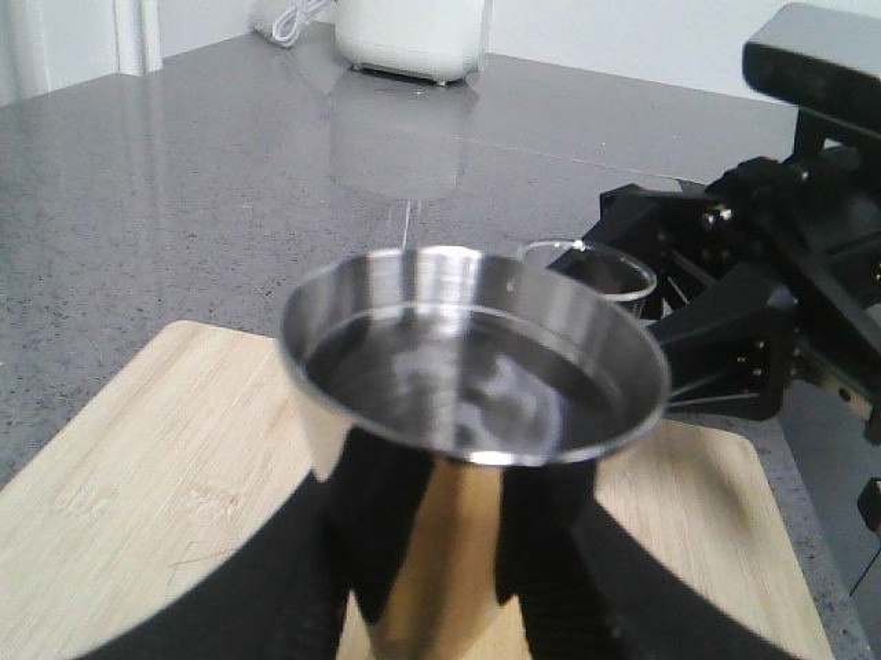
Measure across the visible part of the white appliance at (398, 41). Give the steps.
Real size: about 20.5 cm
Edges: (336, 41), (486, 41)
Size in pixels = 486 - 336 = 150 px
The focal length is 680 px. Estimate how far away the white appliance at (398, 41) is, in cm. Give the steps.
Distance = focal length * real size / size in pixels = 680 * 20.5 / 150 = 92.9 cm
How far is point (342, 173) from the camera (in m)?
0.592
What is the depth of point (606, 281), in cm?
25.4
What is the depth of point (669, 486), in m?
0.275
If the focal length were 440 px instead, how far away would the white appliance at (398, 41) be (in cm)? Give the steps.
Distance = focal length * real size / size in pixels = 440 * 20.5 / 150 = 60.1 cm
